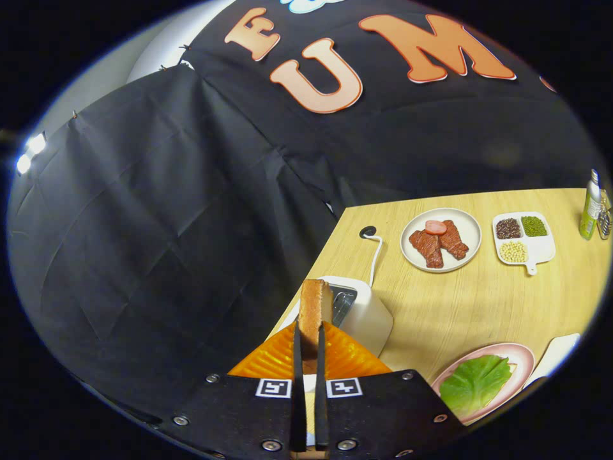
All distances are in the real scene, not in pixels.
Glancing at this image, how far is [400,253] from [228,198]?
692 millimetres

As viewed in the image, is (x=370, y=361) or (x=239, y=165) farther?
(x=239, y=165)

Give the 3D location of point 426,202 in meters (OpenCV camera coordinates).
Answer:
(0.376, -0.104, 0.576)

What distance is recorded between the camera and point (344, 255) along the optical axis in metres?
0.614

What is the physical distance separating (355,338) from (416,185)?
2.281ft

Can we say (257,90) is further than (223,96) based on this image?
No

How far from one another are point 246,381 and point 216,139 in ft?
3.250

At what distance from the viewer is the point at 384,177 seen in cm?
78.4

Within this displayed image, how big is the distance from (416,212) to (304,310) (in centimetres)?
56.0

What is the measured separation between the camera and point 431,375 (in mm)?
217

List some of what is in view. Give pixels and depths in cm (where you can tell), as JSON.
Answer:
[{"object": "toaster", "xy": [365, 317], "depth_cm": 25.0}, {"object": "pink plate", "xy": [525, 358]}, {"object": "greens", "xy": [476, 383]}, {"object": "bread slice", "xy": [315, 307], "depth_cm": 13.6}]

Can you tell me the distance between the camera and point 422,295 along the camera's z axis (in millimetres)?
365

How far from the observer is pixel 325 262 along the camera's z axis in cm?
64.0

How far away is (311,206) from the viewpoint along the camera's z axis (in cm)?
101.8

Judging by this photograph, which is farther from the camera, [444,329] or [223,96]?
[223,96]

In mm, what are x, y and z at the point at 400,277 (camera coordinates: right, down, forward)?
(214, 123, 435)

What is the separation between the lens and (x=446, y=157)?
53.1 centimetres

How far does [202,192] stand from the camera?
2.461 ft
